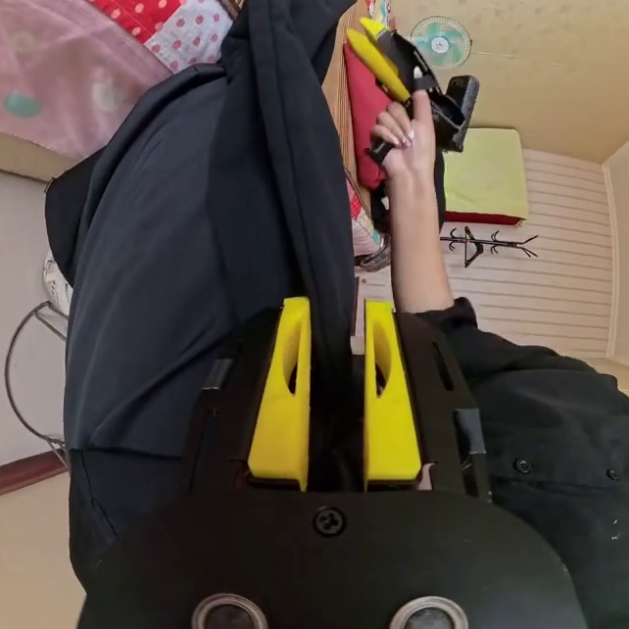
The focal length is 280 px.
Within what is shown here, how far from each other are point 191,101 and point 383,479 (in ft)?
0.952

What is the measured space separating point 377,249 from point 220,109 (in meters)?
1.009

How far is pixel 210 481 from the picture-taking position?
0.061m

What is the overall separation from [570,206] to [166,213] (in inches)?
138.87

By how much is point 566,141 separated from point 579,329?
6.678 ft

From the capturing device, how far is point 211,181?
0.182 m

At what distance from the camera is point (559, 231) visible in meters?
2.076

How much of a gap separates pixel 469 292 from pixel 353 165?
228.6 centimetres

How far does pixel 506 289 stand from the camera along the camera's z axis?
2.333 m

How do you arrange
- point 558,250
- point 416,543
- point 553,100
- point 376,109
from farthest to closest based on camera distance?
1. point 558,250
2. point 553,100
3. point 376,109
4. point 416,543

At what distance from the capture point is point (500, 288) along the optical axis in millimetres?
2352

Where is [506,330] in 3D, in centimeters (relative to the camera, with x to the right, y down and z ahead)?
(189.3, 17.2, 233.7)

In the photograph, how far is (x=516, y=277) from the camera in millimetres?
2284

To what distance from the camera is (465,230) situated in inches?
93.81

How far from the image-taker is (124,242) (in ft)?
0.544

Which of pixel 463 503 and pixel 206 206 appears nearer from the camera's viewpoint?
pixel 463 503

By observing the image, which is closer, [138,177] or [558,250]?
[138,177]

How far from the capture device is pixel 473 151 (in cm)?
207.9

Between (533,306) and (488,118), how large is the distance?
193.4 cm

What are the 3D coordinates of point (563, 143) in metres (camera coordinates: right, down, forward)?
(2.597, -1.827, 1.808)

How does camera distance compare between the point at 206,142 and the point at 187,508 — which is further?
the point at 206,142

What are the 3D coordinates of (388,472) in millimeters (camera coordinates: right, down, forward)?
(18, 40, 61)

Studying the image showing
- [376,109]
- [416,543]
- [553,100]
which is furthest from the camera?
[553,100]
